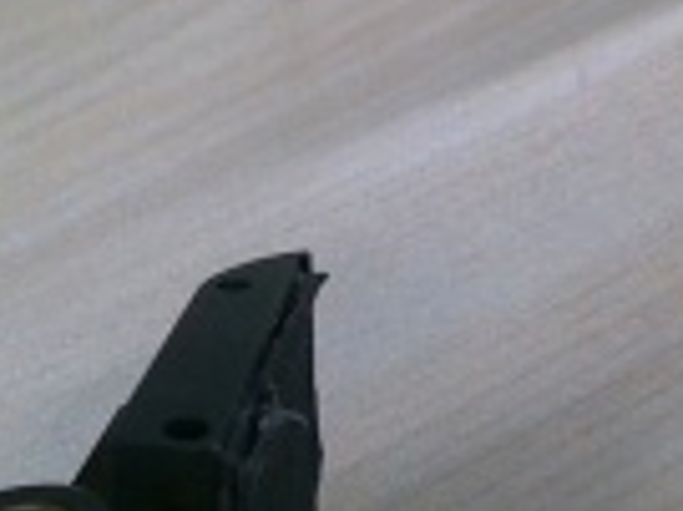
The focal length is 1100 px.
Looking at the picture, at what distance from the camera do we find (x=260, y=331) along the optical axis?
0.083 m

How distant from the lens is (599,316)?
0.132 metres

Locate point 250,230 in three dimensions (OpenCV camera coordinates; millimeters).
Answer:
(-11, -3, 138)

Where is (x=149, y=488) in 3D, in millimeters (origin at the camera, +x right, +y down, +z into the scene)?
(-12, 15, 72)

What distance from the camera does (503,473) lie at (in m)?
0.123

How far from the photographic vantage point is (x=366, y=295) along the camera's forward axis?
0.134 metres

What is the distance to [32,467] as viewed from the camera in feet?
0.406

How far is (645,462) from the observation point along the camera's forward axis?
0.123m

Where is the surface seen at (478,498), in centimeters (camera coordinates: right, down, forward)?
(1.6, 2.7, 12.2)

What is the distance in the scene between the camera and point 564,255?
13.6 cm

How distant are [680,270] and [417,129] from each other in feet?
0.128

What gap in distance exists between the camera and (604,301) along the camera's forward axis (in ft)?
0.436

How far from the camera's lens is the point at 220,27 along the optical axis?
15.4 centimetres
